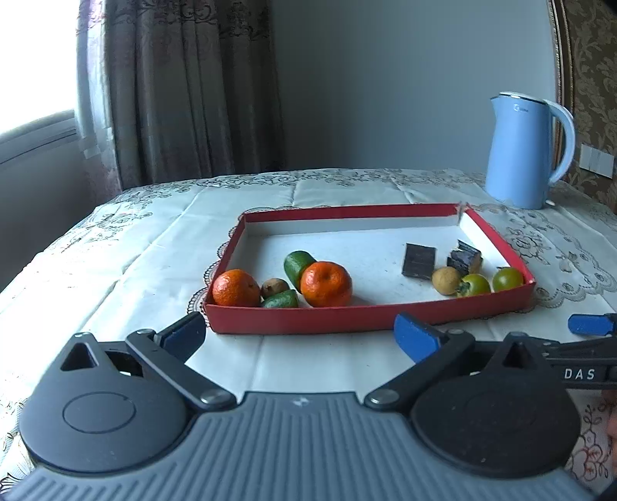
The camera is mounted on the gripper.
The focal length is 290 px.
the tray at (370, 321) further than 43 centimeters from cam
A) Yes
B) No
B
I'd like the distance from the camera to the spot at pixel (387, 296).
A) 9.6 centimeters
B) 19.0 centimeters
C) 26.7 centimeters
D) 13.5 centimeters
C
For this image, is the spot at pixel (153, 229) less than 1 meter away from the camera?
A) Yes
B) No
A
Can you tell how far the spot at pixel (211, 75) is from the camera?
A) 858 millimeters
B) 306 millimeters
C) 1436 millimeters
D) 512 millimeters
A
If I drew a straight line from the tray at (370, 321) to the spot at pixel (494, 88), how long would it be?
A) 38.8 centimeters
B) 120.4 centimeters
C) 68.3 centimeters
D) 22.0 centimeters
B
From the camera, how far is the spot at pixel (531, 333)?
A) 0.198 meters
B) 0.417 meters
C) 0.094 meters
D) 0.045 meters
A
